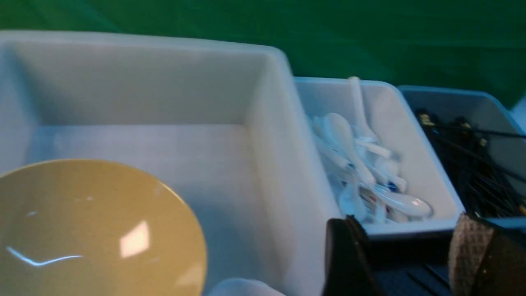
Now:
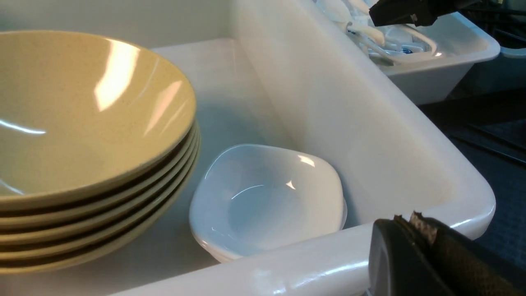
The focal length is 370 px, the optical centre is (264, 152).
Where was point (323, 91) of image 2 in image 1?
[314, 254]
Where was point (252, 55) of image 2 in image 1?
[258, 156]
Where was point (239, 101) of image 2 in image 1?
[240, 204]
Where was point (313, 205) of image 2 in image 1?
out of view
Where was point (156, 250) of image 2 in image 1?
out of view
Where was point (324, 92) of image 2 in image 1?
[315, 256]
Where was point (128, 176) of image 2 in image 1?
out of view
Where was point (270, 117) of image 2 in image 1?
[263, 228]
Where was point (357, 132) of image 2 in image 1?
out of view
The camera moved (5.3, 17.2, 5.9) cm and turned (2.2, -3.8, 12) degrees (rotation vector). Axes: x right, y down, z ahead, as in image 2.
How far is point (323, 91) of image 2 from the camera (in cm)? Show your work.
Same point in image 1: (314, 254)
Lens distortion: small
With the camera's turn undone = (314, 254) rotated by (-2.2, 3.8, -12) degrees = (362, 255)
Parallax in y = 255 - 91 = 164 px
Pixels from centre = 255 - 152 = 103 px
Depth = (focal length * move down - pixels from centre * move ahead) / parallax = (370 * 17.2 - 103 * 5.9) / 164 = (6364 - 607.7) / 164 = 5756.3 / 164 = 35.1 cm
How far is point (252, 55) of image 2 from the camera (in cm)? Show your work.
Same point in image 1: (258, 156)
Lens distortion: small
With the camera's turn undone = (258, 156) rotated by (-2.2, 3.8, -12) degrees = (285, 169)
Parallax in y = 169 - 55 = 114 px
Pixels from centre = 169 - 152 = 17 px
Depth = (focal length * move down - pixels from centre * move ahead) / parallax = (370 * 17.2 - 17 * 5.9) / 114 = (6364 - 100.3) / 114 = 6263.7 / 114 = 54.9 cm
